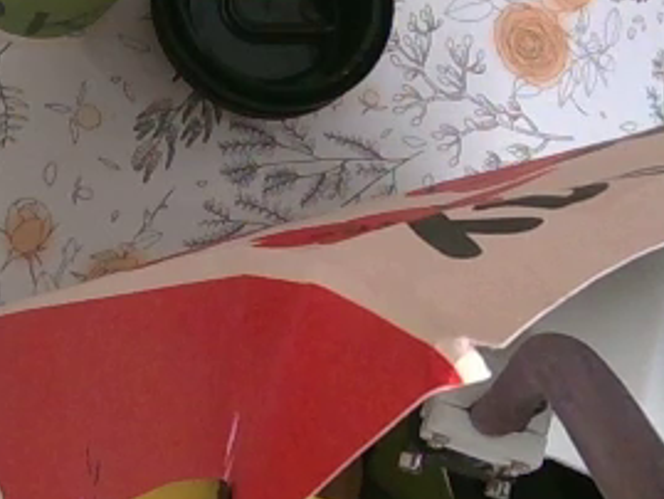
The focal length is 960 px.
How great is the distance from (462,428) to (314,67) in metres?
0.202

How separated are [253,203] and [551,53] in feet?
0.546

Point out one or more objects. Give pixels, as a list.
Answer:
- red-and-white paper bag (196, 384)

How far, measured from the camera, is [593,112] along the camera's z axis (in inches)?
17.71

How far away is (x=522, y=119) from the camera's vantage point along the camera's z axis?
431 mm

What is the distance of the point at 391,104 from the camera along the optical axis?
15.83 inches

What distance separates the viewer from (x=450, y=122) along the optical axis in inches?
16.31

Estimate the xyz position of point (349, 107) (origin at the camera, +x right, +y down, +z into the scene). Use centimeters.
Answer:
(0.6, -5.8, 39.3)

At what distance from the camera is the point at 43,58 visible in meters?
0.338

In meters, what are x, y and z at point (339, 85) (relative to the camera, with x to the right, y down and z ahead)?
(0.002, -0.061, 0.359)

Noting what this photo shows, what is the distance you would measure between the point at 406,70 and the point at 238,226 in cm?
10.4

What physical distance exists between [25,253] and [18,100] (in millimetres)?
56

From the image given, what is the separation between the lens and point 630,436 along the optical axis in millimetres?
124

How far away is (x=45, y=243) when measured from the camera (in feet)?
1.081

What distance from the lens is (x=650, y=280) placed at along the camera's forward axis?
8.29 inches
